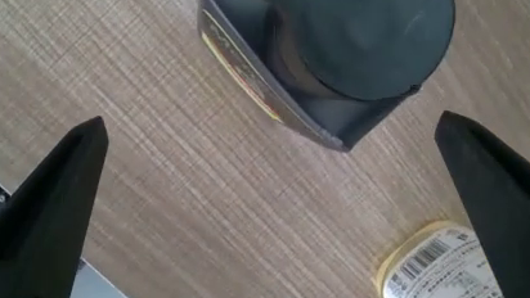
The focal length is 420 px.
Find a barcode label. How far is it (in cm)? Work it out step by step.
Pixel: (425, 256)
Edge pixels: (405, 274), (442, 241)
Span in pixels = sqrt((442 - 405)**2 + (274 - 241)**2) = 50 px
True span ~ 2.6 cm
Depth = focal length * true span / span in pixels = 420 * 2.6 / 50 = 21.8 cm
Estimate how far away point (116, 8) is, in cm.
19.9
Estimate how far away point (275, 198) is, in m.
0.223
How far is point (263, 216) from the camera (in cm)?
22.4
